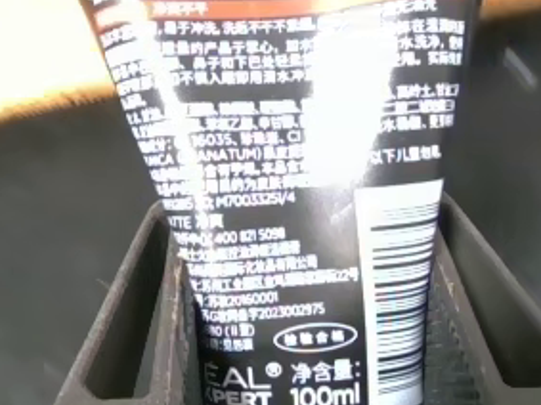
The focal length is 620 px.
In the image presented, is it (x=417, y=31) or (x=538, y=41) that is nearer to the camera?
(x=417, y=31)

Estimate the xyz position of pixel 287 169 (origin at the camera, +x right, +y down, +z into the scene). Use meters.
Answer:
(0.002, -0.005, 0.091)

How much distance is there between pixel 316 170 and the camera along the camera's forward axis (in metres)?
0.092

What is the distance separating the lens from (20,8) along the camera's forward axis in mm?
259

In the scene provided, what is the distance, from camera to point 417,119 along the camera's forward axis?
9.3 cm

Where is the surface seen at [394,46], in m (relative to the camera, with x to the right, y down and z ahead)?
(0.018, -0.022, 0.091)

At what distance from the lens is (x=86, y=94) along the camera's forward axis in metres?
0.254

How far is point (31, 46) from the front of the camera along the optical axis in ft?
0.635

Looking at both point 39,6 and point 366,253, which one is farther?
point 39,6

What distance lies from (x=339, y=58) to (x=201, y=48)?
20mm

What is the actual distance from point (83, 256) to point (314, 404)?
0.612 feet

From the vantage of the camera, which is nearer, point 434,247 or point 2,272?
point 434,247

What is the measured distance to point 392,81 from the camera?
9.1cm

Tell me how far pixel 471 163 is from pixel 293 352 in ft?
0.593

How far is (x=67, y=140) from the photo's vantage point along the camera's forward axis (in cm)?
26.3

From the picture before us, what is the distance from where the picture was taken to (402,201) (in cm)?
9.5

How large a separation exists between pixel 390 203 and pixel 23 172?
21.1 centimetres

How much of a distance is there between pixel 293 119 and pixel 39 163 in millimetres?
201

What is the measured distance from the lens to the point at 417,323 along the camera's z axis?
10.0 centimetres

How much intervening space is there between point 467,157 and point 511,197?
0.024 meters

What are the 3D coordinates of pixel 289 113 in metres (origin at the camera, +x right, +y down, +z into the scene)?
(0.003, -0.013, 0.090)
